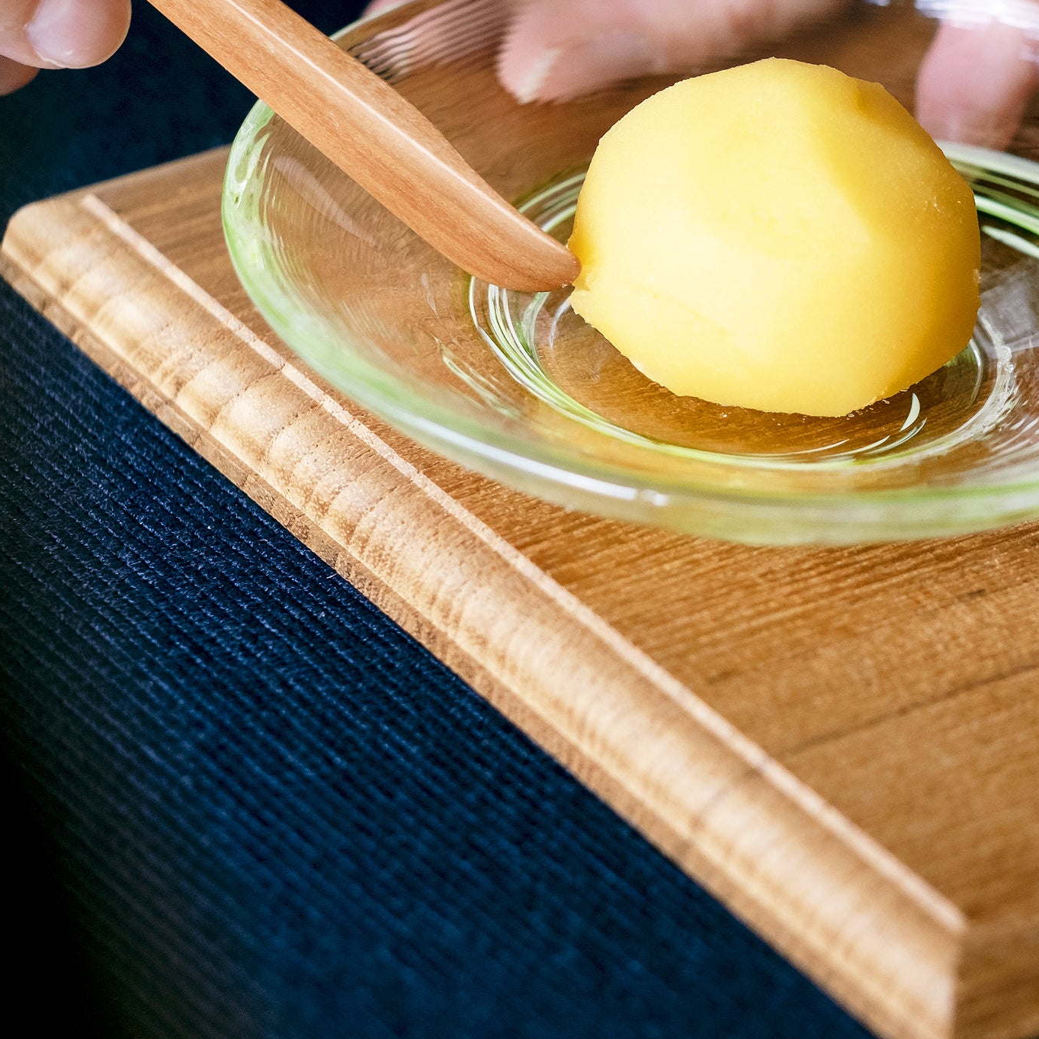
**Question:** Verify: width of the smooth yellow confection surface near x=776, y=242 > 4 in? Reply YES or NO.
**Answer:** NO

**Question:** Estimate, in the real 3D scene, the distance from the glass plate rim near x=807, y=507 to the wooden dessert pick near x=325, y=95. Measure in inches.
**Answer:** 3.0 in

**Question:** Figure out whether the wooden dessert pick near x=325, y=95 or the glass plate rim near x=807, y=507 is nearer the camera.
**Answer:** the glass plate rim

